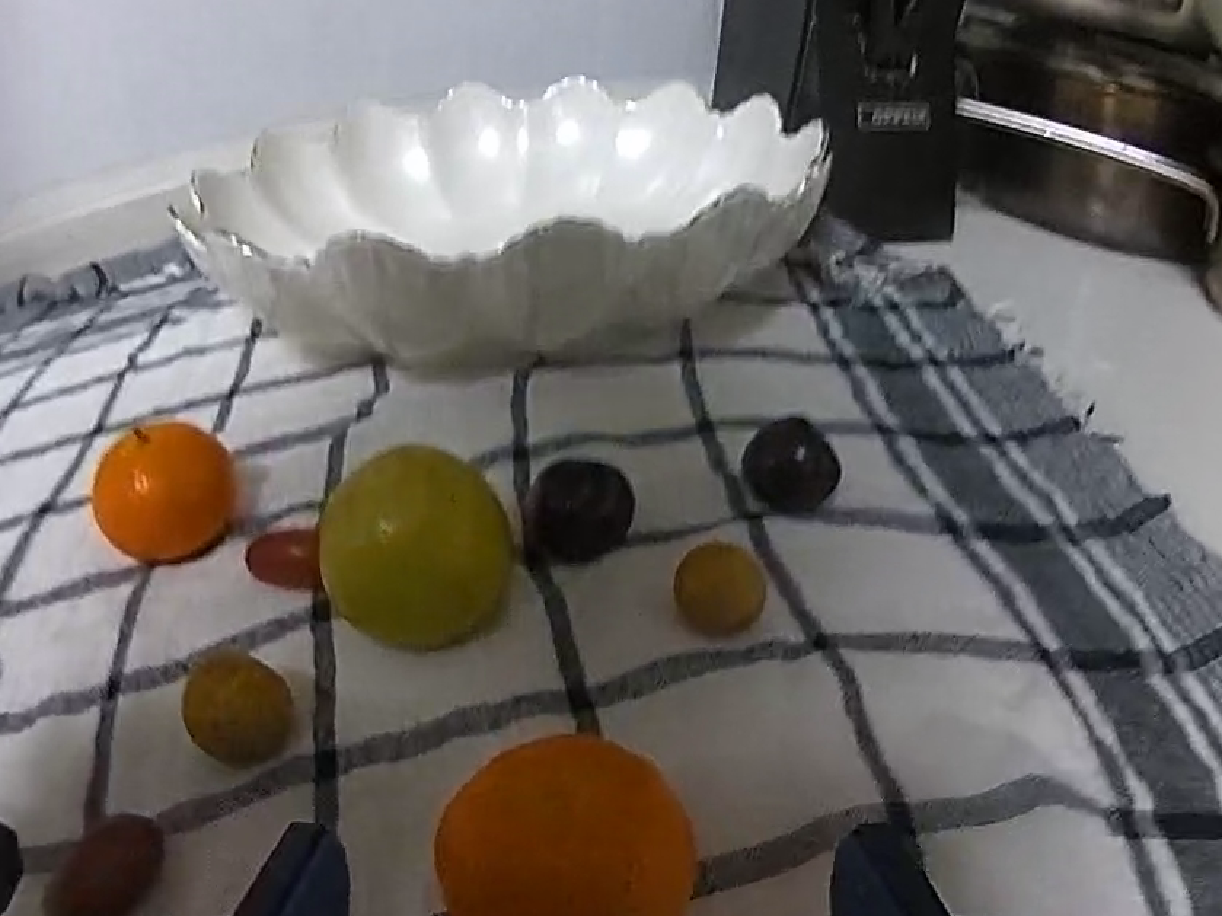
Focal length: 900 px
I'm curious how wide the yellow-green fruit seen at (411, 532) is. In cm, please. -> 4.6 cm
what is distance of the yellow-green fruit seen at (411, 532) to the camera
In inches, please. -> 7.9 in
